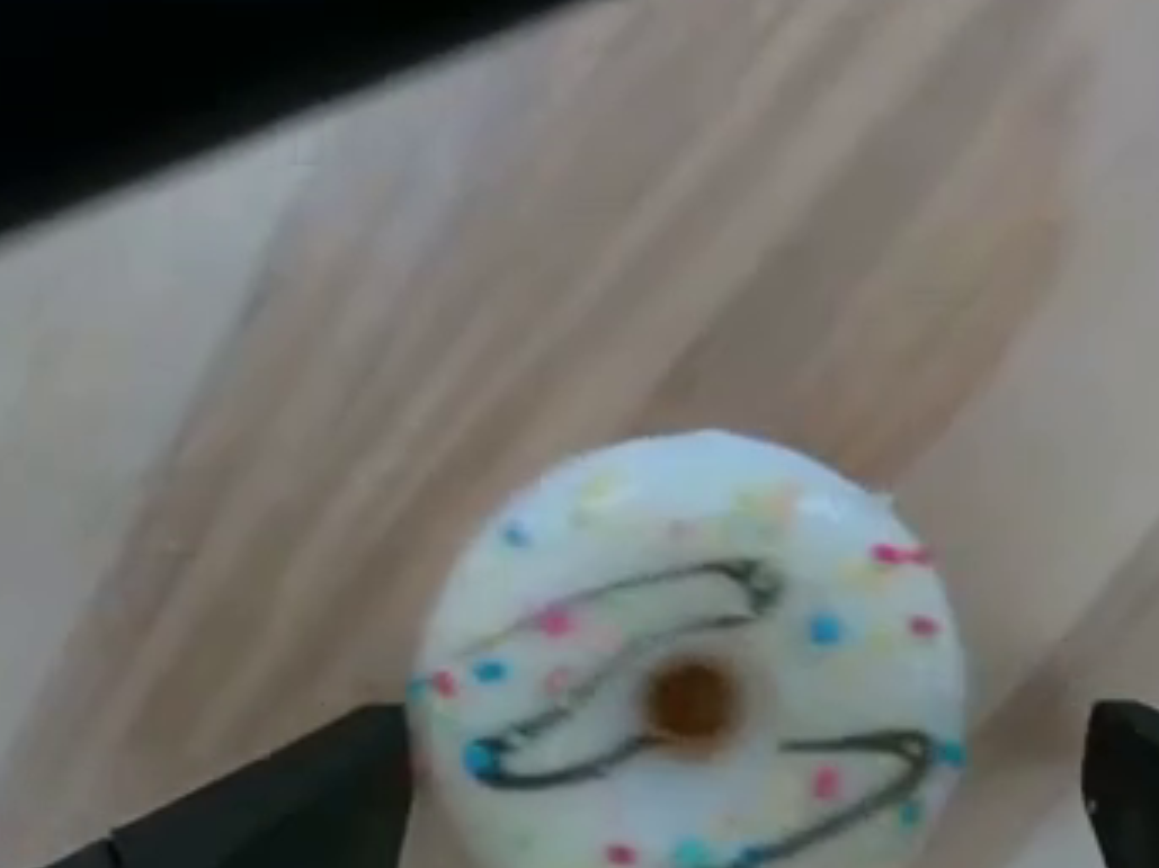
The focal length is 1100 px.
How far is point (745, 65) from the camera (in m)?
0.101
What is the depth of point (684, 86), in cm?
10.1
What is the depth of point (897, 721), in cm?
9.9
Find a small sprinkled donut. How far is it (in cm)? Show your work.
Position in the image: (691, 694)
Opposite edges: (448, 577), (931, 819)
Span in pixels = √((931 − 448)² + (819 − 577)²) = 540 px
Physical span ≈ 5.0 cm
Distance from the camera = focal length × physical span / span in pixels = 1100 × 5.0 / 540 = 10.2 cm
